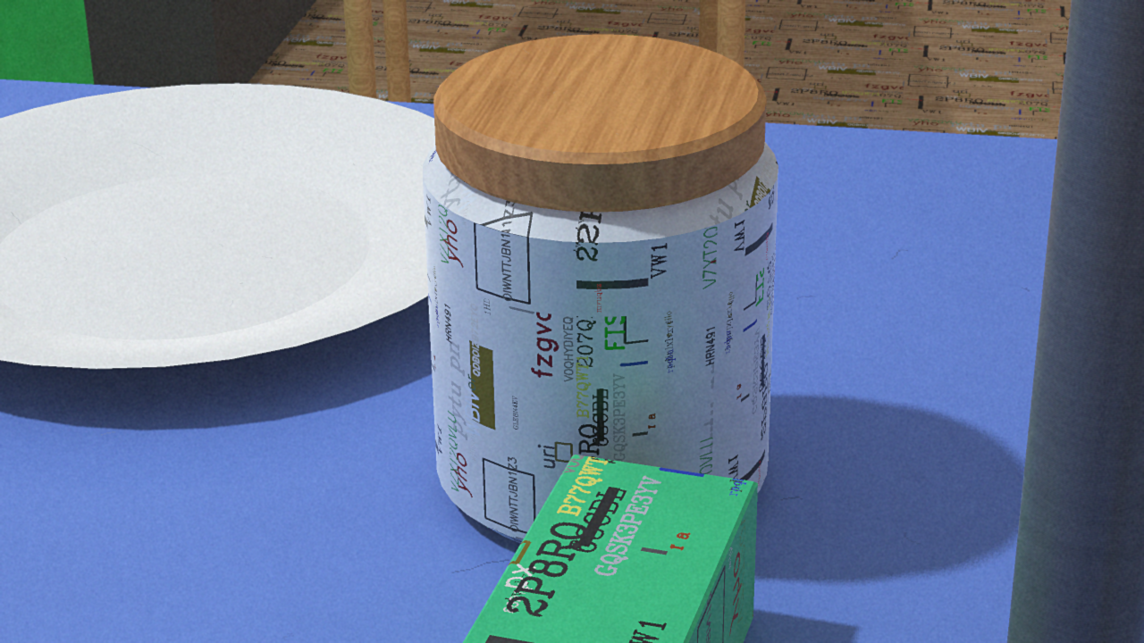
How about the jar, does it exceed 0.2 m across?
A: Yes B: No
B
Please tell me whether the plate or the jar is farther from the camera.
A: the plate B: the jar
A
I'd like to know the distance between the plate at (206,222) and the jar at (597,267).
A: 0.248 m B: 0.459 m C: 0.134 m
A
